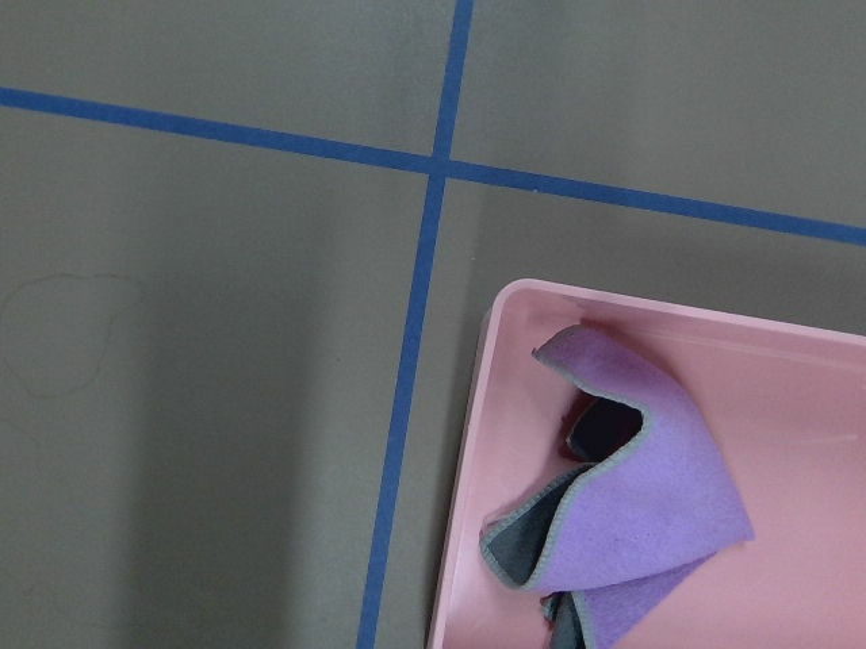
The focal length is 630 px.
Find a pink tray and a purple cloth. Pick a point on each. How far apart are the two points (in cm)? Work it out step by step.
Pink tray: pixel (777, 388), depth ≈ 36.9 cm
Purple cloth: pixel (642, 517), depth ≈ 32.1 cm
Difference in the image plane ≈ 11.4 cm
Depth difference = 36.9 - 32.1 = 4.8 cm
Straight-line distance = √(difference in the image plane² + depth difference²) = √(11.4² + 4.8²) = 12.4 cm
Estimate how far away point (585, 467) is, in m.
0.339
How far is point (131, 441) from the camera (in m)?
0.354
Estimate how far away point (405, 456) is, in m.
0.361
